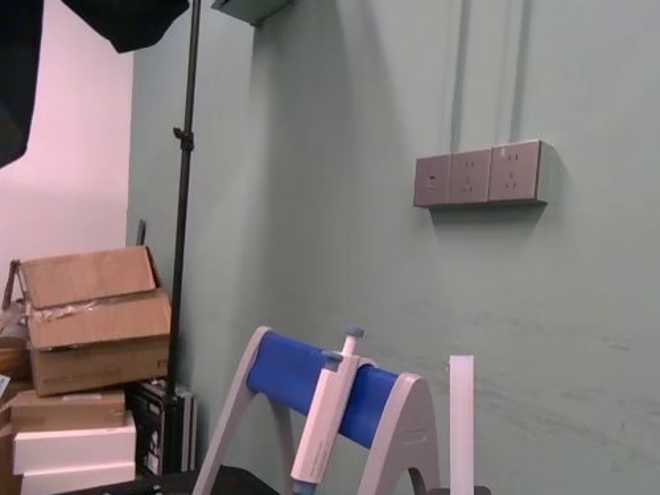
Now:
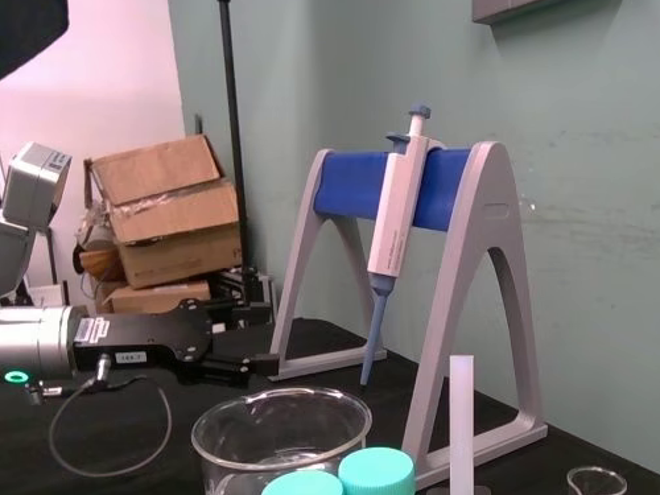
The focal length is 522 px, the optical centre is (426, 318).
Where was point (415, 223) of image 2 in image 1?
[340, 432]
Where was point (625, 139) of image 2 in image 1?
[539, 331]
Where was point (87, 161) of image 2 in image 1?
[15, 262]
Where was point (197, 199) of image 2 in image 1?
[127, 309]
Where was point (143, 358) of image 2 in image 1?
out of view
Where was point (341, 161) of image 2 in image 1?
[278, 345]
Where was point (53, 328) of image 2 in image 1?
out of view
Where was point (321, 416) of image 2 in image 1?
out of view
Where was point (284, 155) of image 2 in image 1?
[225, 277]
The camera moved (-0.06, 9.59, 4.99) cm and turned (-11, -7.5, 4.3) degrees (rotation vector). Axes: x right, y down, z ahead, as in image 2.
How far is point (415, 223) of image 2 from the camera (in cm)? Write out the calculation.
In image 1: (340, 432)
Lens distortion: small
Without the rotation = (340, 432) rotated by (11, 7.5, -4.3) degrees = (415, 333)
Shift in y = 333 − 223 = 110 px
Pixels from centre = 333 − 318 = 15 px
Depth = (focal length × move down − pixels from centre × move ahead) ÷ shift = (522 × 9.59 − 15 × 4.99) ÷ 110 = (5005.98 − 74.85) ÷ 110 = 4931.13 ÷ 110 = 44.8 cm
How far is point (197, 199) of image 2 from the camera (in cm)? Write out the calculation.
In image 1: (127, 309)
Lens distortion: small
Without the rotation = (127, 309) rotated by (11, 7.5, -4.3) degrees = (204, 230)
Shift in y = 230 − 199 = 31 px
Pixels from centre = 230 − 318 = -88 px
Depth = (focal length × move down − pixels from centre × move ahead) ÷ shift = (522 × 9.59 − (-88) × 4.99) ÷ 31 = (5005.98 − (-439.12)) ÷ 31 = 5445.1 ÷ 31 = 175.6 cm
